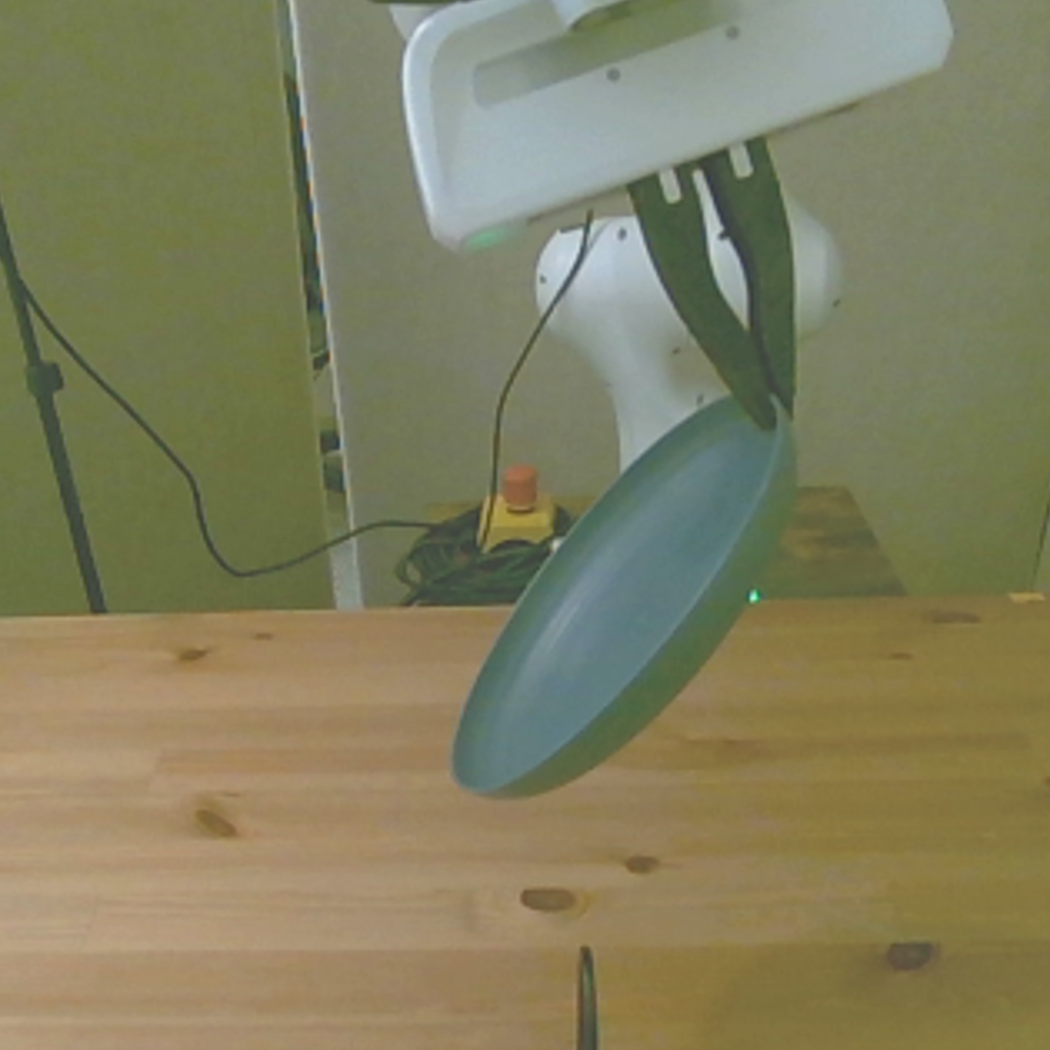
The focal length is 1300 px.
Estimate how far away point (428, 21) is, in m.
0.45
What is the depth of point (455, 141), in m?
0.46
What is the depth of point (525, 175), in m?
0.46
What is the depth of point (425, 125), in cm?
45.5
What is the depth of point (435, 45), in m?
0.45
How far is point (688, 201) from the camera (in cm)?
47.3
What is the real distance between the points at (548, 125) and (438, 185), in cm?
4.4
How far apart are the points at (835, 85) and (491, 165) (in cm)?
12.6
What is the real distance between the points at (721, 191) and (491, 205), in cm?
8.5
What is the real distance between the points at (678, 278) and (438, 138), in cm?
10.1
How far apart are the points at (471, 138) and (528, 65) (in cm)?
3.3
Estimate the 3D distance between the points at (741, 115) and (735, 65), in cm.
1.7
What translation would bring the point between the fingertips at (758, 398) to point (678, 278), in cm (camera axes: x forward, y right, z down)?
-1.1, -3.2, -4.2
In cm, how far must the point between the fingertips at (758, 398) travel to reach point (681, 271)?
5.6
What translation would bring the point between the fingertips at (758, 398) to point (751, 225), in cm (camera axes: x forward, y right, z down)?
-2.1, -0.7, -5.9
